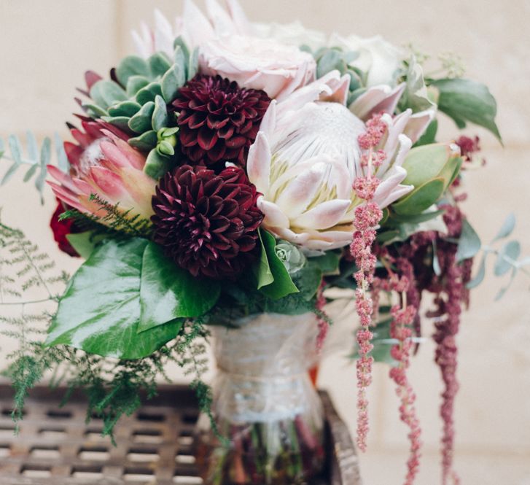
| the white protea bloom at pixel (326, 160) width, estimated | 0.168 m. |
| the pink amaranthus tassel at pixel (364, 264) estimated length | 0.278 m. |
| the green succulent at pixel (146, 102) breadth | 0.106 m. |
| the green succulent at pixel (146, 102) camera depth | 0.793 m. |
